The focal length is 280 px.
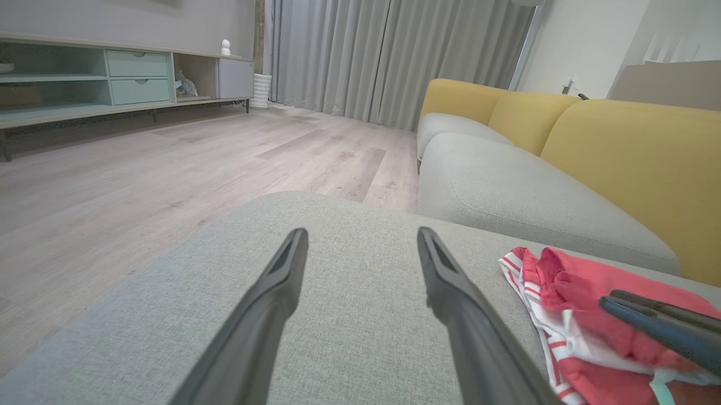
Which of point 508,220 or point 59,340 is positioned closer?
point 59,340

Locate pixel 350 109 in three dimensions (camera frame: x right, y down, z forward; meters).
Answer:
(-0.124, -1.383, 3.605)

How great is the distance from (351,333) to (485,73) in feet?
12.332

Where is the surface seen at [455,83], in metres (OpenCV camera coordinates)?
(0.944, -1.292, 2.682)

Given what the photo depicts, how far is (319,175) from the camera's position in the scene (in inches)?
61.51

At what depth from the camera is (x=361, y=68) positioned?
11.129 ft

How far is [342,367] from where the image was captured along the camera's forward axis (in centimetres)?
19.0

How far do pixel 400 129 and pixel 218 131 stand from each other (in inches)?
89.60

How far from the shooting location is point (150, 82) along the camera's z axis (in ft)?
5.358

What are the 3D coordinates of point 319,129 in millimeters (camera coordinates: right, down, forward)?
(-390, -820, 2650)

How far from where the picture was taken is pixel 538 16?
2.783 metres

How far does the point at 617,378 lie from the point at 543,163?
113.4cm

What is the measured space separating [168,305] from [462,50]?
376.6 centimetres

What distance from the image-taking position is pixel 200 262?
274 millimetres

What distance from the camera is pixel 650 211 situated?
753 mm

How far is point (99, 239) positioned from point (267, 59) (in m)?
3.361

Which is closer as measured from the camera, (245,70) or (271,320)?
(271,320)

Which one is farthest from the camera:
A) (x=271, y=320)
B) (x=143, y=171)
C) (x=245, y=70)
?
(x=245, y=70)

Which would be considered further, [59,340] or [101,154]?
[101,154]

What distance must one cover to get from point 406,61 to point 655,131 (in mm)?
2952

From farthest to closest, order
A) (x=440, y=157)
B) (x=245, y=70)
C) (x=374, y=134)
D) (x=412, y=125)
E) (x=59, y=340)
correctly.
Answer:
(x=412, y=125)
(x=374, y=134)
(x=245, y=70)
(x=440, y=157)
(x=59, y=340)

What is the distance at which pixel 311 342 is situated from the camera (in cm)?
20.4

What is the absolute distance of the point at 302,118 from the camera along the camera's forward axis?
119.21 inches
